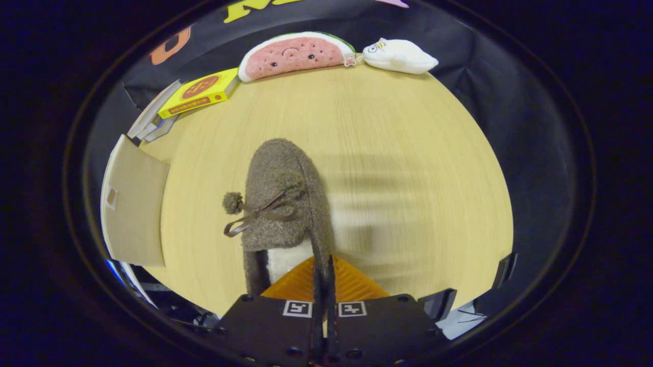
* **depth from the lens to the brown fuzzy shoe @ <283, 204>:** 14 cm
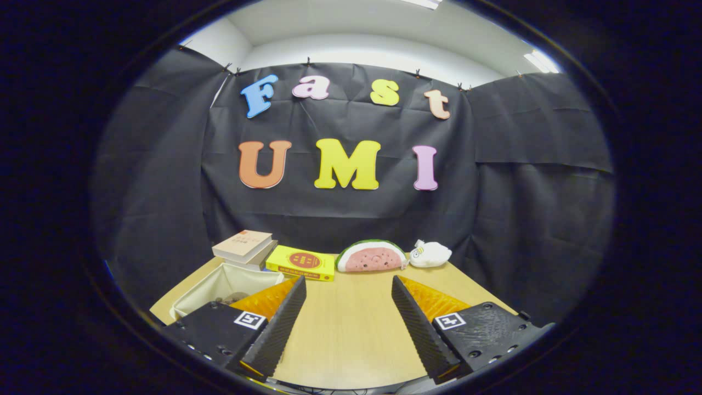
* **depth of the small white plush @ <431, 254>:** 69 cm
